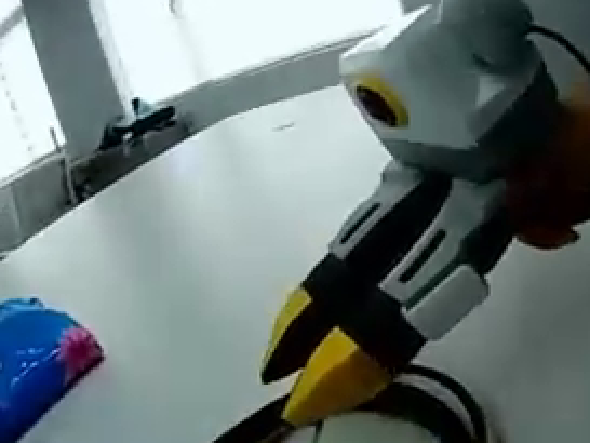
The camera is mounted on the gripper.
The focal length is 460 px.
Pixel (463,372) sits 0.7 feet from the camera.
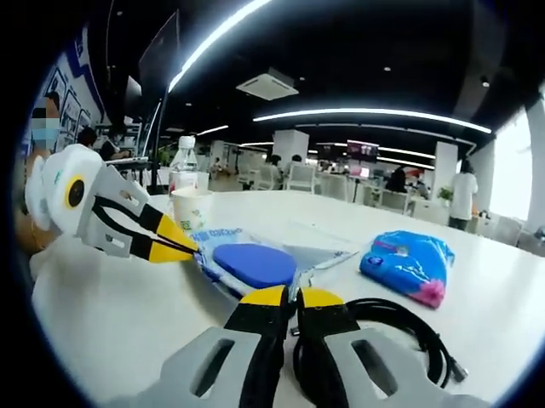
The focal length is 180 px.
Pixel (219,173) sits 16.5 feet from the camera.
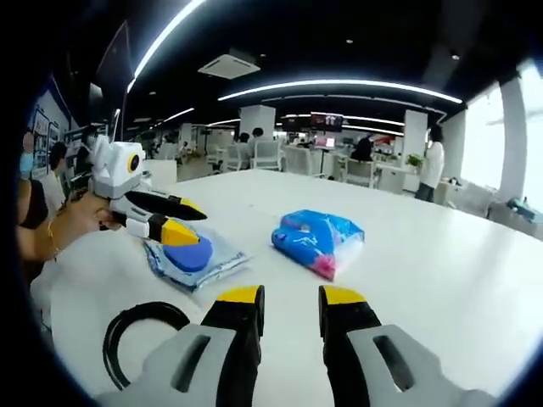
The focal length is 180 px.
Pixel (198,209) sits 0.9 feet from the camera.
